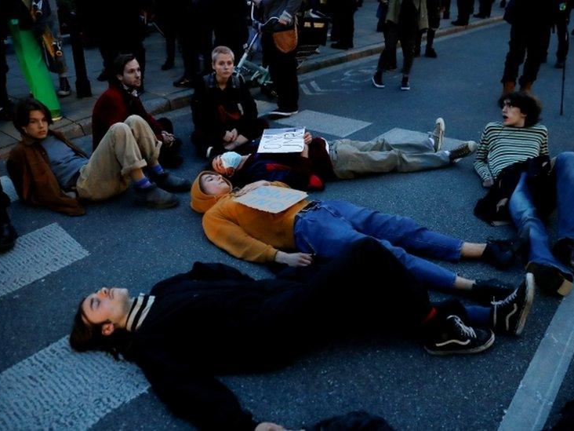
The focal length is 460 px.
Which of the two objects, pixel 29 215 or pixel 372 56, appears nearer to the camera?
pixel 29 215

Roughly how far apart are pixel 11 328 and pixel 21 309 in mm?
157

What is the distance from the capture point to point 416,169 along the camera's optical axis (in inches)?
168

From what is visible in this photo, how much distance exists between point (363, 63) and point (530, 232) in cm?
665

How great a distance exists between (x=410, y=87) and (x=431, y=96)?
0.57 m

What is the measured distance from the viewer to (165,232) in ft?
11.3

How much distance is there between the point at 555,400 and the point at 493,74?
6957 millimetres

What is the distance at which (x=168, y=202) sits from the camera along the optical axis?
3761mm

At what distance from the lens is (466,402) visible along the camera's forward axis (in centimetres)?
205

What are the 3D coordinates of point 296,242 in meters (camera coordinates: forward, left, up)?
(2.93, -0.06, -0.17)

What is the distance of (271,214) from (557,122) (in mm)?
4327

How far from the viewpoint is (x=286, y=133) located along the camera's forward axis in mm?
4345

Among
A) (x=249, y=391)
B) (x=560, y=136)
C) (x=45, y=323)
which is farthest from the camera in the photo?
(x=560, y=136)

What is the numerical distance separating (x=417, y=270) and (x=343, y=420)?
3.75 feet

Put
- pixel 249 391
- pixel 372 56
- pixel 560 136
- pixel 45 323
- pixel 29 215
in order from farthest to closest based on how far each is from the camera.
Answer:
pixel 372 56, pixel 560 136, pixel 29 215, pixel 45 323, pixel 249 391

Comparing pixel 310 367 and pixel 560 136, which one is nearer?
pixel 310 367

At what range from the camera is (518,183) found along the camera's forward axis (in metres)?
3.32

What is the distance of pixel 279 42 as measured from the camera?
5.55 m

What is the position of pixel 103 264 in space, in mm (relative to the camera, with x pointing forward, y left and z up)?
(3082, 1217, -328)

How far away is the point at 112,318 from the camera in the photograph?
2.16 m

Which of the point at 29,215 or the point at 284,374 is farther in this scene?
the point at 29,215

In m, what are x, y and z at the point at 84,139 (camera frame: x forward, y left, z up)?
(5.22, 2.28, 0.86)

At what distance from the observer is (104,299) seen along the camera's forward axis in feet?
7.15
